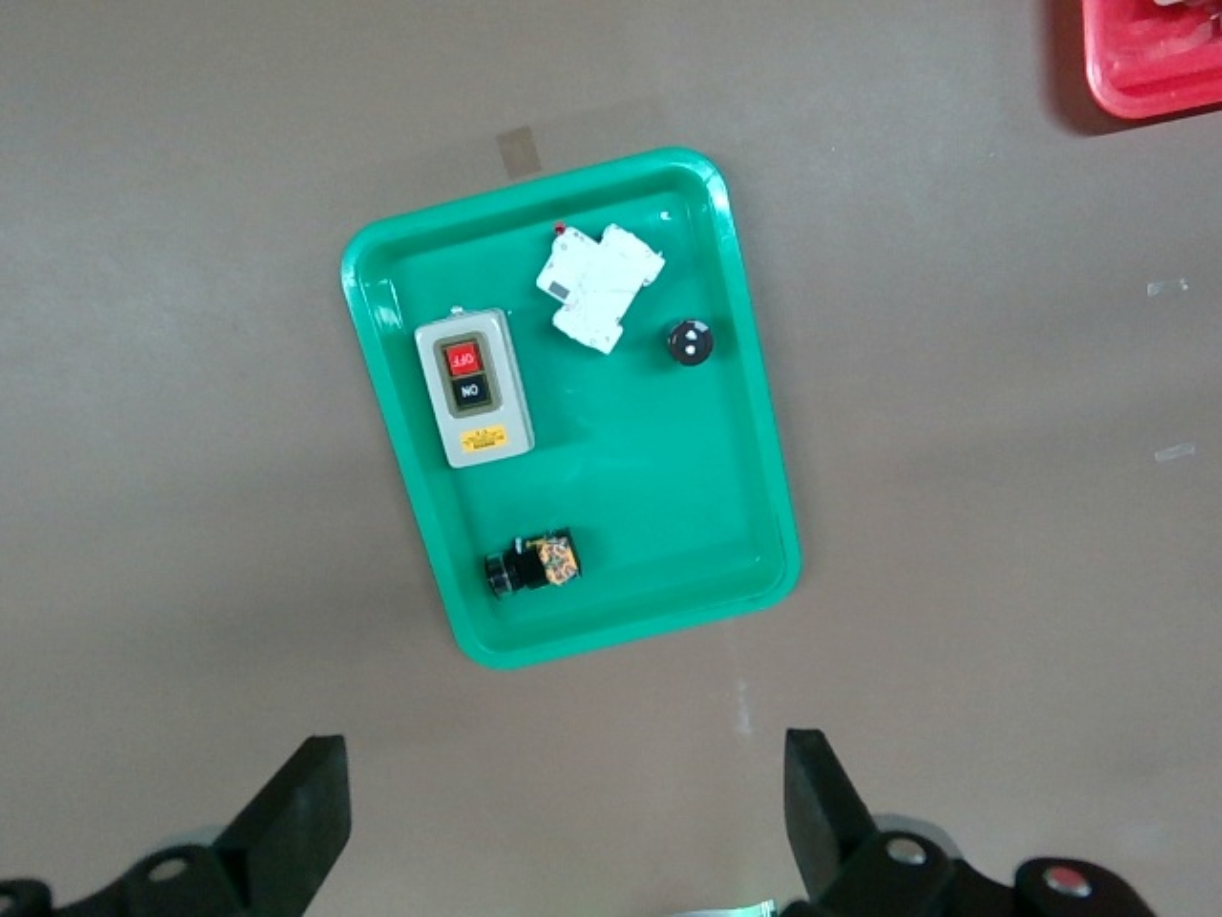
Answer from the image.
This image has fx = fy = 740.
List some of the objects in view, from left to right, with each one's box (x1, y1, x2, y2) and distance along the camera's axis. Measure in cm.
green plastic tray: [342, 149, 800, 667], 55.2 cm
white circuit breaker: [537, 224, 664, 353], 49.0 cm
black cylindrical component: [666, 319, 714, 367], 48.4 cm
red plastic tray: [1083, 0, 1222, 118], 49.4 cm

